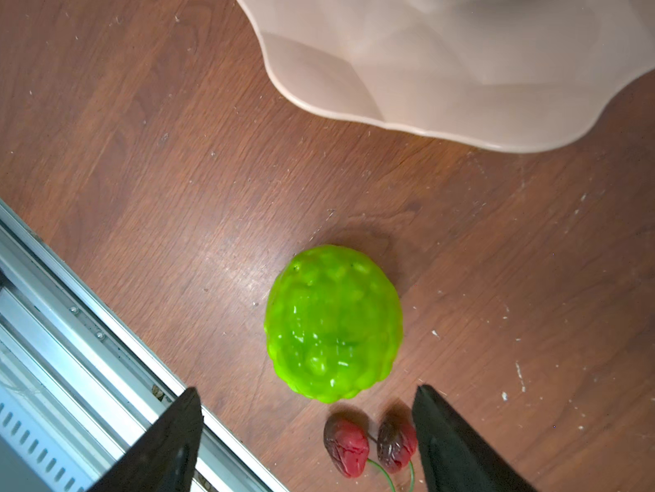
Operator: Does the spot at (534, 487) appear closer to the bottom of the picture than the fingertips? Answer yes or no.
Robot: yes
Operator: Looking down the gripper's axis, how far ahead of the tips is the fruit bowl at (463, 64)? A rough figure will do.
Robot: 11 cm
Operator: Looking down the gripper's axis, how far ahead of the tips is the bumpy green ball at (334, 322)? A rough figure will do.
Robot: 4 cm
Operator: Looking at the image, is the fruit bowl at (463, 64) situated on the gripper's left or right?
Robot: right
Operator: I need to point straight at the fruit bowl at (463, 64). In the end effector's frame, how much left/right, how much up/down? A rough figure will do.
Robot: right: 8 cm, up: 10 cm
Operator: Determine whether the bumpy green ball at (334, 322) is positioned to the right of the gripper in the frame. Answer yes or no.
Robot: yes
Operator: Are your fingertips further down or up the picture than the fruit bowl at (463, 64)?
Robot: down
